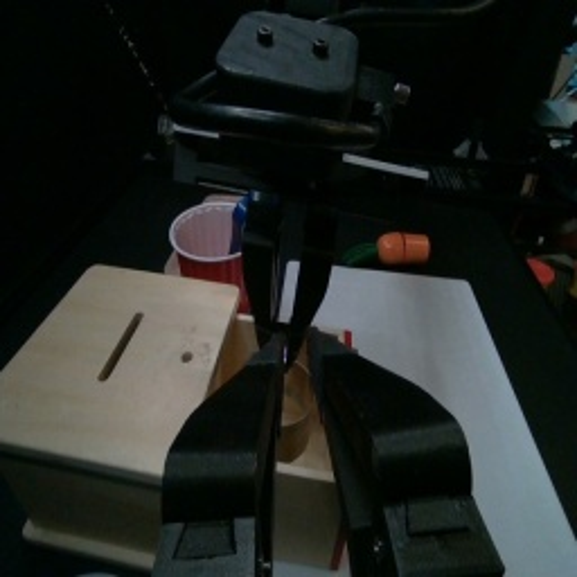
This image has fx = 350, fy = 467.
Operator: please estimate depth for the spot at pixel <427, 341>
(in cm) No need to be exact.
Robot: 45
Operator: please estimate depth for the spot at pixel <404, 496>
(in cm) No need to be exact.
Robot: 7
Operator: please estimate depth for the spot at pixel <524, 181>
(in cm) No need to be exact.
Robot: 77
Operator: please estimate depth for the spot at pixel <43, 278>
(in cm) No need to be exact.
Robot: 51
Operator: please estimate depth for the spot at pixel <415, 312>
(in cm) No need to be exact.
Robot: 48
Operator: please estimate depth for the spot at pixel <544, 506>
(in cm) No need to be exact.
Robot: 32
